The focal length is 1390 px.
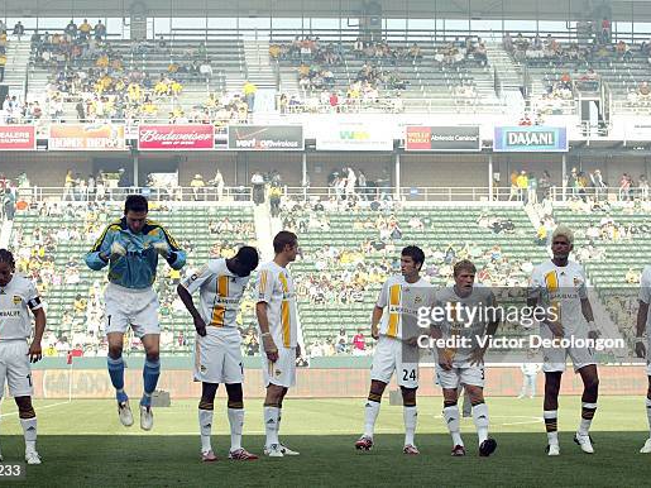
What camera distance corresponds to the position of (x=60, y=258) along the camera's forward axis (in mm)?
50205

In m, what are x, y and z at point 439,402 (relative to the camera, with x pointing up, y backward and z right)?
(-4.24, -37.08, 3.04)

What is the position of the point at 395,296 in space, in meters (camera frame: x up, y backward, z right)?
(-0.62, -16.39, 0.82)

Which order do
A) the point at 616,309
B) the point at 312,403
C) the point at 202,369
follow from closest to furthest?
the point at 202,369 < the point at 312,403 < the point at 616,309

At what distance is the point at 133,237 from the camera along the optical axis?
49.2 ft

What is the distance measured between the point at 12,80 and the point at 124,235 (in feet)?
155

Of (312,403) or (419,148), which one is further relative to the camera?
(419,148)

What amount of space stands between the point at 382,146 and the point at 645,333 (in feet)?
133

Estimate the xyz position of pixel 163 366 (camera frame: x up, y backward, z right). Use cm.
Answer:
(-360, -4099, -478)

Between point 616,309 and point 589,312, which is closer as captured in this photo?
point 589,312

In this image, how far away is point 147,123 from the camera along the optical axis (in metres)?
57.5

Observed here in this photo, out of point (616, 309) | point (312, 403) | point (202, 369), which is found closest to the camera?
point (202, 369)

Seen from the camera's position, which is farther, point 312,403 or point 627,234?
point 627,234

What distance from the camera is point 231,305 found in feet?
49.7

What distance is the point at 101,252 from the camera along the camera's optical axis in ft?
48.6

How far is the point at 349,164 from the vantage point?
60183 millimetres

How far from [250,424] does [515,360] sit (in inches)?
740

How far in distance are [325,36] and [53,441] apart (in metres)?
47.9

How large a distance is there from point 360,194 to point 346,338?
10389mm

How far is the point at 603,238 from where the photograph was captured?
175 ft

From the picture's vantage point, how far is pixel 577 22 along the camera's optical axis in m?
66.9

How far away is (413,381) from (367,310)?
3176cm

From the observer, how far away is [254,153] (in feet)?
195
